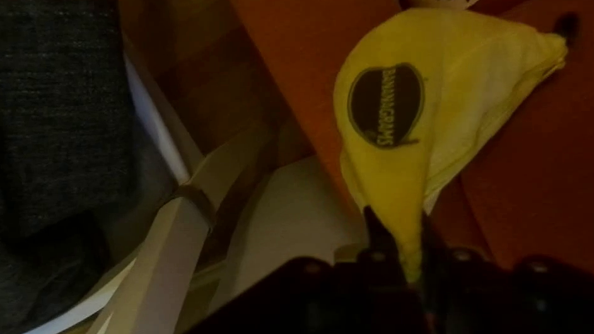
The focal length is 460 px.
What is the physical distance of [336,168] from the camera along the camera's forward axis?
0.981 feet

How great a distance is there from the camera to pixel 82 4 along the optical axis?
43.8 cm

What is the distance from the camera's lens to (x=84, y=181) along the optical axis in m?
0.450

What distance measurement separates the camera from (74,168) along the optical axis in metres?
0.439

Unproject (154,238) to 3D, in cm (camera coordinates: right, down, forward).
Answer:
(-14.4, 7.3, 47.1)

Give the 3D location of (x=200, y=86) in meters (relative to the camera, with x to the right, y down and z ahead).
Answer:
(-0.201, -0.168, 0.982)

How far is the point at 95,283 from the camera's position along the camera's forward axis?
51.9 centimetres

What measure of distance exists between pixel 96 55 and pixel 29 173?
12.4 cm

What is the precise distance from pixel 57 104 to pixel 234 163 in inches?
11.86

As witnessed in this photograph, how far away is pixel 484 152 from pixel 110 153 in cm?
34.3

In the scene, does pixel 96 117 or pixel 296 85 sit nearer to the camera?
pixel 296 85

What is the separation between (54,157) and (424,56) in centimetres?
37.3

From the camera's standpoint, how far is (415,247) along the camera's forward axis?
147 mm

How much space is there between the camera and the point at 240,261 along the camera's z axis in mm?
698

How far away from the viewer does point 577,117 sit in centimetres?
25.0

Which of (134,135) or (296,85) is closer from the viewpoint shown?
(296,85)
